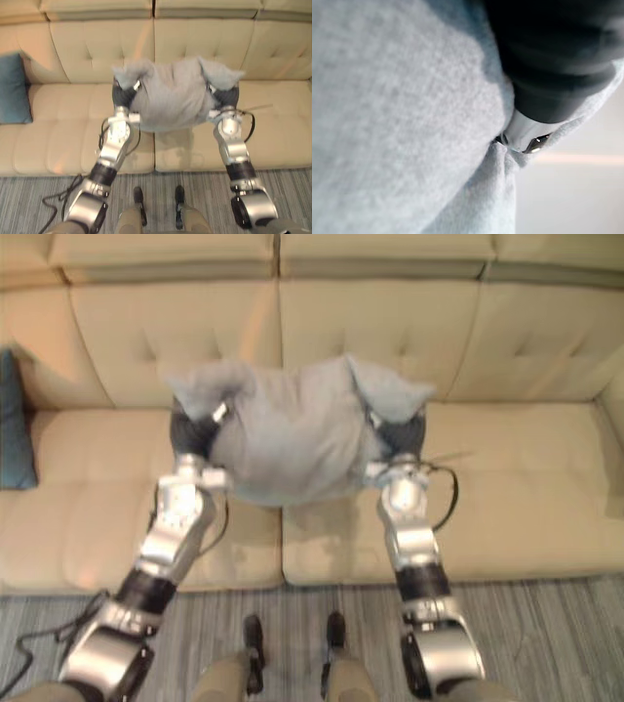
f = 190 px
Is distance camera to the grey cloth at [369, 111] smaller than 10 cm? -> Yes
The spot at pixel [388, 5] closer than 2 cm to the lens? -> No
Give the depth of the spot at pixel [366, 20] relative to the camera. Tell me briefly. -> 4.6 cm, roughly.
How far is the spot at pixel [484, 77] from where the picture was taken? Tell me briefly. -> It's roughly 6.2 cm from the lens.
